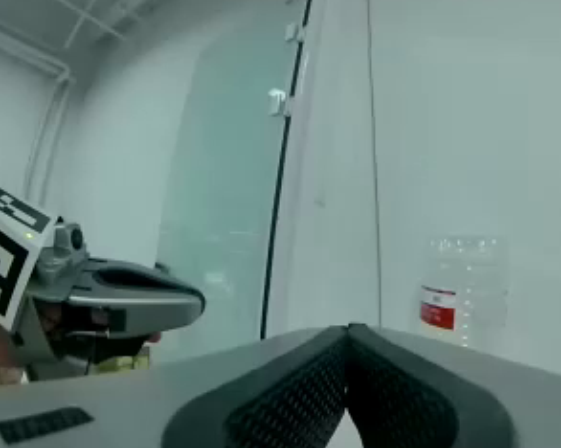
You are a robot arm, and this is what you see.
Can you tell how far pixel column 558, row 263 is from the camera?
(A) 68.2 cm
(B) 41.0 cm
A
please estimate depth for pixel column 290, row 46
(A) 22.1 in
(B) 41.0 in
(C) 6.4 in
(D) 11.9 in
B
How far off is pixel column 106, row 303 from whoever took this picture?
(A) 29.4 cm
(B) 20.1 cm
B
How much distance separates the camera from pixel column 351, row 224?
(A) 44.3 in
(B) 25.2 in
A
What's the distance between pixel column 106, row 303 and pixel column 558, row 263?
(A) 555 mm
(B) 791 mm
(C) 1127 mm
C
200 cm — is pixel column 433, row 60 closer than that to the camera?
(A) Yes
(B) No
A
